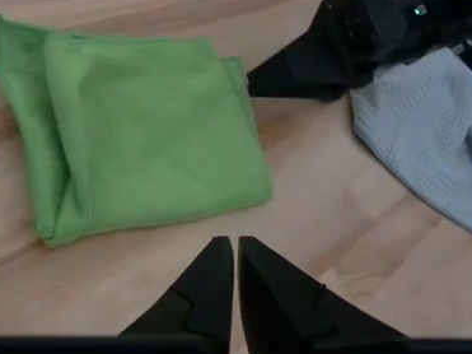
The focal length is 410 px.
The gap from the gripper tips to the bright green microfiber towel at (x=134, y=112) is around 22.1cm.
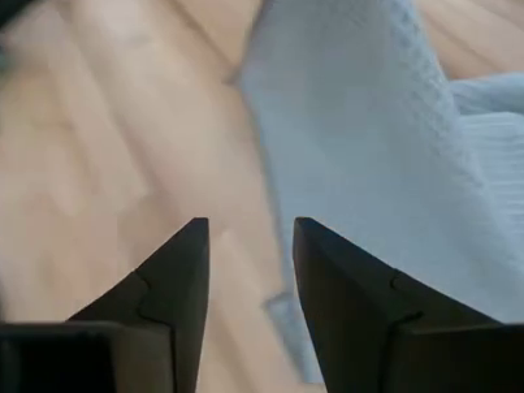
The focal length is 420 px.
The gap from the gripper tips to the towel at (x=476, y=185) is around 19.7cm.
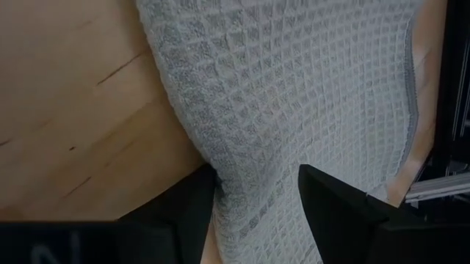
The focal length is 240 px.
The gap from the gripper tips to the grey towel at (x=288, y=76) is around 5.0cm.
